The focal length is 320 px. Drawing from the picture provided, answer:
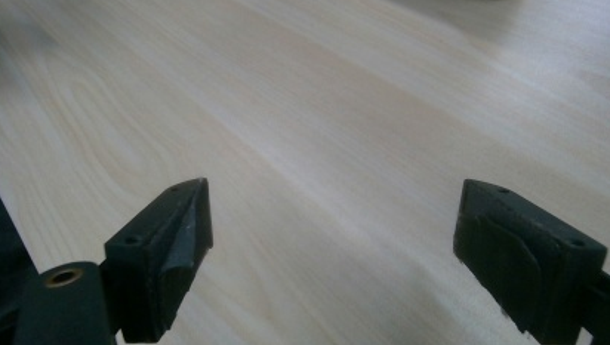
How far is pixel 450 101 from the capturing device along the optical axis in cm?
16.9

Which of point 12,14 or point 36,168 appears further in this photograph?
point 12,14

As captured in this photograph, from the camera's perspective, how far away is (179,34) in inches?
8.82

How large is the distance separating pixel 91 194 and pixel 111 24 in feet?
0.489

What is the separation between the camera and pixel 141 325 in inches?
2.61

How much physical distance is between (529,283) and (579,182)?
0.102 metres

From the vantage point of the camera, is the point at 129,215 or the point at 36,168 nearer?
the point at 129,215

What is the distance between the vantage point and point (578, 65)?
0.171 m

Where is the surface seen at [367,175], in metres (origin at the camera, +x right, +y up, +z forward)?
(0.030, -0.001, 0.153)

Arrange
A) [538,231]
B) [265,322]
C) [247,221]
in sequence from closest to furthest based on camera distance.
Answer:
1. [538,231]
2. [265,322]
3. [247,221]

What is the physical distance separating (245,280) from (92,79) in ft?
0.575

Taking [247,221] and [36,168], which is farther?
[36,168]

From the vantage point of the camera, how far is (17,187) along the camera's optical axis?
0.174 meters

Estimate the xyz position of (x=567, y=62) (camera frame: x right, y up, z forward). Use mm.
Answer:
(142, 59, 173)

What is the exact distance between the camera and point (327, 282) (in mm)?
131

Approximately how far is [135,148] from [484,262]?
17.3cm

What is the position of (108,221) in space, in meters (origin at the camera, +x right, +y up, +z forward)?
(-0.096, -0.024, 0.156)

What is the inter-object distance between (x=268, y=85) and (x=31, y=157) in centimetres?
14.3

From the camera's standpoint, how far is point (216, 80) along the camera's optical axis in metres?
0.197

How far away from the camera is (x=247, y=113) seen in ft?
0.593

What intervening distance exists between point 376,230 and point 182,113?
127mm

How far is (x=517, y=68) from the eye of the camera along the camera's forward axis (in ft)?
0.575

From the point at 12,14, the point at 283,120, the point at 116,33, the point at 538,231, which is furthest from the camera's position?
the point at 12,14
